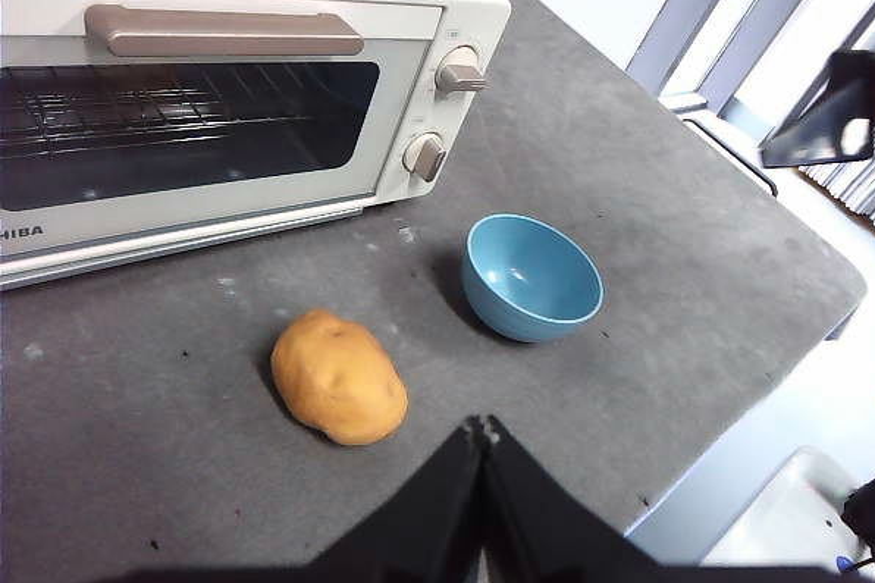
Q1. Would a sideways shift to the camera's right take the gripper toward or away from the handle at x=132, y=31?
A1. away from

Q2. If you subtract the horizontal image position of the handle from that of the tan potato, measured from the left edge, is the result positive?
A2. yes

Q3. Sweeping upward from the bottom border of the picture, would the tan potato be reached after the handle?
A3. no

